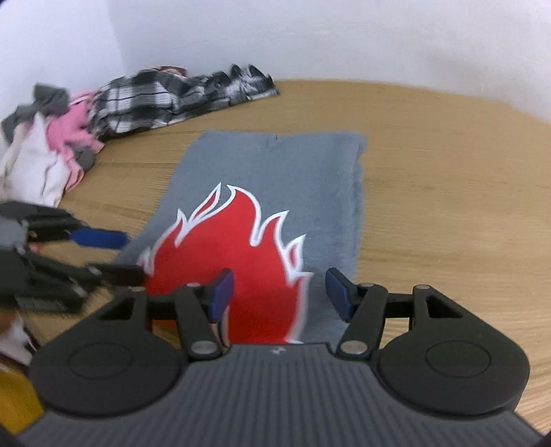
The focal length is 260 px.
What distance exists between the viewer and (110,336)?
5.6cm

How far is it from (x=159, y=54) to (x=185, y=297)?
0.923 m

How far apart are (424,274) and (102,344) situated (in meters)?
0.225

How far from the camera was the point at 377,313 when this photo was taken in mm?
80

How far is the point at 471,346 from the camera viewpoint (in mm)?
52

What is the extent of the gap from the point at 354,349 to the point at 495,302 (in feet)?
0.661

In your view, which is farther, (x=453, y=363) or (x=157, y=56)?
(x=157, y=56)

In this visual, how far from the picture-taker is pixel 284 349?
0.202ft

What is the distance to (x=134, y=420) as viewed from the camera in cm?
3.4

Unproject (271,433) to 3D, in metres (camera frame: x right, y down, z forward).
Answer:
(-0.002, 0.034, 0.035)

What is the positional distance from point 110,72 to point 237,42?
1.929 feet

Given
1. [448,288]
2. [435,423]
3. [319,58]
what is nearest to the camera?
[435,423]

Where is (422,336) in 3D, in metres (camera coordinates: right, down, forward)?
(0.041, 0.028, 0.061)

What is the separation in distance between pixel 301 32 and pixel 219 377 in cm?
73.8

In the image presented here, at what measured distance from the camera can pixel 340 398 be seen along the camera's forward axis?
0.043 meters

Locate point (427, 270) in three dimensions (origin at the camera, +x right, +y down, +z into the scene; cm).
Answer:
(13.0, 2.9, 19.8)

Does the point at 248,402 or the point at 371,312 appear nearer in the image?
the point at 248,402

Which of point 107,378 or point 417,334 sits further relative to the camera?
point 417,334

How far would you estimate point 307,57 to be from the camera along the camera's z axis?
0.558 m

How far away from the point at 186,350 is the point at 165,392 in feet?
0.053

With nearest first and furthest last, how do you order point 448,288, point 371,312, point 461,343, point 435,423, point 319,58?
point 435,423, point 461,343, point 371,312, point 448,288, point 319,58

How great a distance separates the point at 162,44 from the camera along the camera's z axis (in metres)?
0.601

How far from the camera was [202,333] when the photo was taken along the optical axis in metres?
0.067
